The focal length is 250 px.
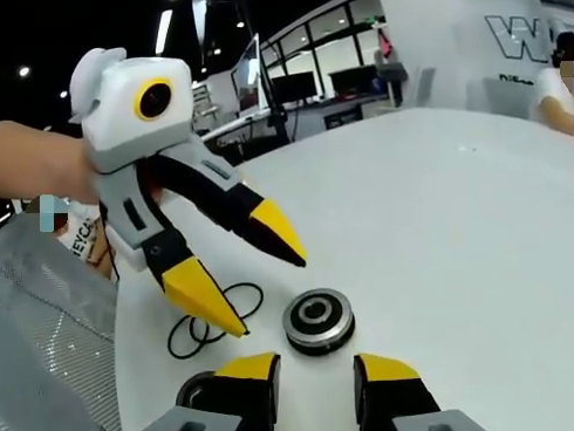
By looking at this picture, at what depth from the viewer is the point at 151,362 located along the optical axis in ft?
0.495

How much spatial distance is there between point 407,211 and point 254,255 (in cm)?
16.3

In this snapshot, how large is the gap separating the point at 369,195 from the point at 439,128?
0.432m

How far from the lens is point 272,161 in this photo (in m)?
0.585

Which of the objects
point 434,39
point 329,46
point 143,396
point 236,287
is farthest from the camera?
point 329,46

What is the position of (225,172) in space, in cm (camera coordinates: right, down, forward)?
(-4.4, -3.0, 17.1)

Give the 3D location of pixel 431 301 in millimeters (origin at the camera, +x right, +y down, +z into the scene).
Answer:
(94, 56, 136)

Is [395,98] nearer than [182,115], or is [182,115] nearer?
[182,115]

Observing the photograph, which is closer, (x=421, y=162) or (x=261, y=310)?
(x=261, y=310)

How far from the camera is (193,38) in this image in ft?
9.966

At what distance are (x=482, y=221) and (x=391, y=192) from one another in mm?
120

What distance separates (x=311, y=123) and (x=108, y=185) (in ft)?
7.005

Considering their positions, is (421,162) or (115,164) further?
(421,162)

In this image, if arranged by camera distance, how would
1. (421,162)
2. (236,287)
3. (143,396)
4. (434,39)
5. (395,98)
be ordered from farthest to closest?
1. (395,98)
2. (434,39)
3. (421,162)
4. (236,287)
5. (143,396)

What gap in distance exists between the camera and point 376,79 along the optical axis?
7.212 feet

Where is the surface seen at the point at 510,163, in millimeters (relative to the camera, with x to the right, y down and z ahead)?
(356, -95, 276)

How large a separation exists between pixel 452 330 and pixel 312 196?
0.818ft

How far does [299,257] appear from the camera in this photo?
153 millimetres

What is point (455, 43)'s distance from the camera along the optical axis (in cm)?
141.4

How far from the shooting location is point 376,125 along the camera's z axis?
0.682 metres

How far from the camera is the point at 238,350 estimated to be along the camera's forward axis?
147 mm

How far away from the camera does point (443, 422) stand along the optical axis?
38 millimetres

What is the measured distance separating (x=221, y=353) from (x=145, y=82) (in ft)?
0.586
